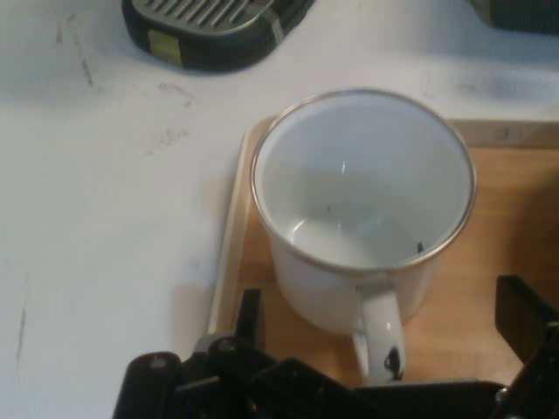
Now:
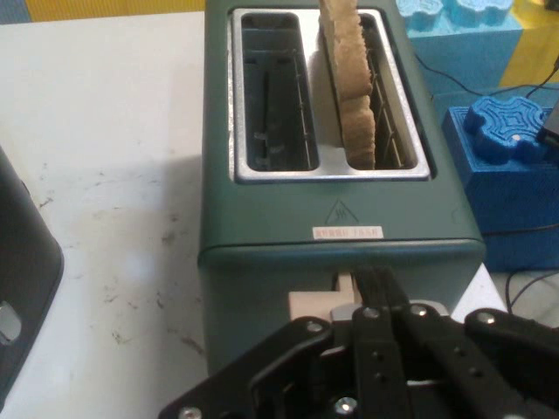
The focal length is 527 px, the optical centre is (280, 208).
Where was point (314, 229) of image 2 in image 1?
out of view
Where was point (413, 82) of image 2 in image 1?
out of view
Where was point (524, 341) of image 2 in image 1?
moved
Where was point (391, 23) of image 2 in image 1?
out of view
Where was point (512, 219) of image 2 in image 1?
out of view
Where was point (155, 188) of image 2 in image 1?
out of view
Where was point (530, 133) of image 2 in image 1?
out of view
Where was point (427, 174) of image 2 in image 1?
out of view
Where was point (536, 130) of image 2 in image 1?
out of view
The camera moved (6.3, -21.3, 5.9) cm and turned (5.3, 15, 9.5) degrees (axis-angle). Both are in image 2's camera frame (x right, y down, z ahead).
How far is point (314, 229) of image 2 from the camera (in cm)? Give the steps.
In image 1: out of view, so can't triangulate
Estimated depth ≈ 22.5 cm
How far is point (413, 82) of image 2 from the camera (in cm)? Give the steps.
In image 1: out of view, so can't triangulate
Estimated depth ≈ 29.0 cm
